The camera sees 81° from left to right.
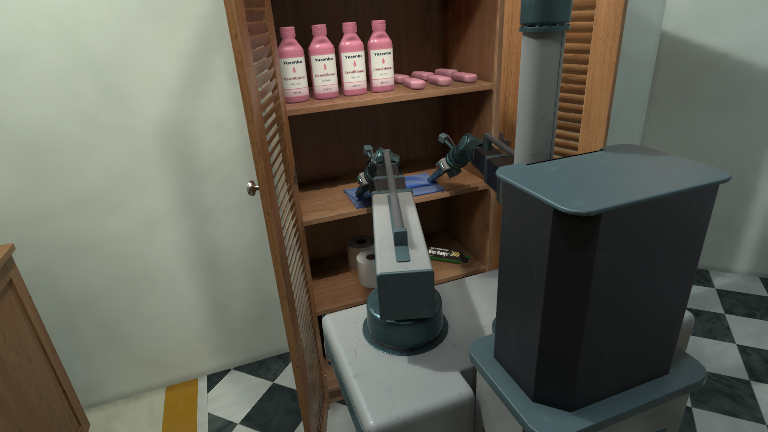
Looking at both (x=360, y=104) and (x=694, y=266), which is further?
(x=360, y=104)

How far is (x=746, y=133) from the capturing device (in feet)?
6.826

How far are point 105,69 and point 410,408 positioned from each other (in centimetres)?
135.7

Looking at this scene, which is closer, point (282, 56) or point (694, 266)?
point (694, 266)

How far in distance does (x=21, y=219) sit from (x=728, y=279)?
10.001 ft

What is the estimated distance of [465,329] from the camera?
30.38 inches

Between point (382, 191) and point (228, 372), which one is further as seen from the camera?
point (228, 372)

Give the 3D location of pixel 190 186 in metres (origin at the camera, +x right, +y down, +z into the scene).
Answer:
(-0.680, -0.104, 1.591)

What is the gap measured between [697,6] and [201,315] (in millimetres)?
2464

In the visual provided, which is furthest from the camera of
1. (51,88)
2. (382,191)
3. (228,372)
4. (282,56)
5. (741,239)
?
(741,239)

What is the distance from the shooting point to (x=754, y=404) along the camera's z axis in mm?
1611

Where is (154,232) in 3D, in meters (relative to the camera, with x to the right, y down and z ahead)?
(-0.815, 0.059, 1.607)

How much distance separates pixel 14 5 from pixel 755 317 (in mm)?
2979

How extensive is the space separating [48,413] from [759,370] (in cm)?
248.9

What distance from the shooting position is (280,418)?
1.677 meters

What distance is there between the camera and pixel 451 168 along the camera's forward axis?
1.432 metres

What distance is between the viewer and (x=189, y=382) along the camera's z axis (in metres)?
1.870

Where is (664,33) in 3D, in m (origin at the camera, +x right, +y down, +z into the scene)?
(1.271, -0.827, 2.051)

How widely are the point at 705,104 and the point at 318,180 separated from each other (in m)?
1.820

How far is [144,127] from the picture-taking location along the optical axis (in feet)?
4.825

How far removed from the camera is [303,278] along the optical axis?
4.242ft

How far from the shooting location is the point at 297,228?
127.8cm

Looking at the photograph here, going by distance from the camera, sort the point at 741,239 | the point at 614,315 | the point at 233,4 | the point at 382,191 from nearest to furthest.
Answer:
the point at 614,315 → the point at 233,4 → the point at 382,191 → the point at 741,239
